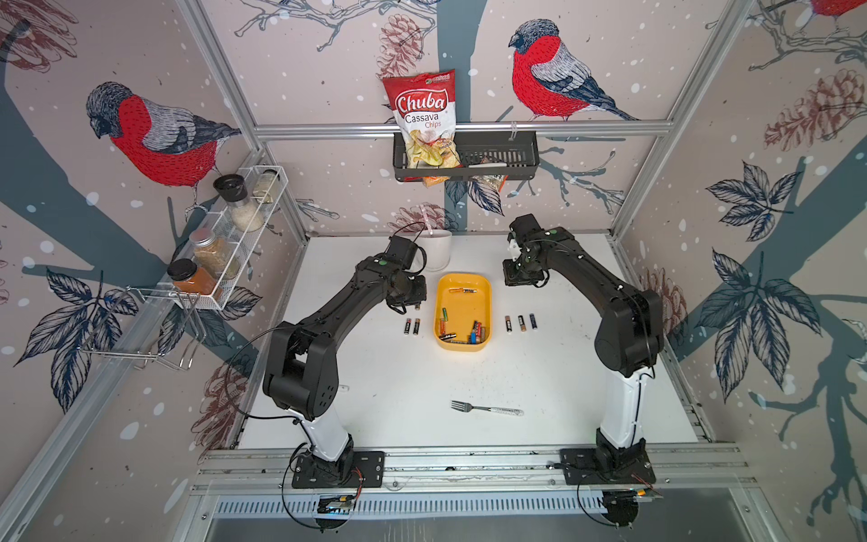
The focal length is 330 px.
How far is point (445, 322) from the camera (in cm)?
99.5
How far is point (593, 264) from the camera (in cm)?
61.1
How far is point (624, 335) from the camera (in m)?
0.528
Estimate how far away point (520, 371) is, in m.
0.900
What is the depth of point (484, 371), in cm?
90.0
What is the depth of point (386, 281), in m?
0.629
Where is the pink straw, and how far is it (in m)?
(427, 225), 1.099 m
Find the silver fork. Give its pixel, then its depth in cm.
(465, 407), 83.6 cm
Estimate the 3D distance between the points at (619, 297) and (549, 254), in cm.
17.3
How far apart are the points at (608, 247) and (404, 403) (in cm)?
89.4
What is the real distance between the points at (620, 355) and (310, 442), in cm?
55.1
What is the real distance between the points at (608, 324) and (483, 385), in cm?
44.1
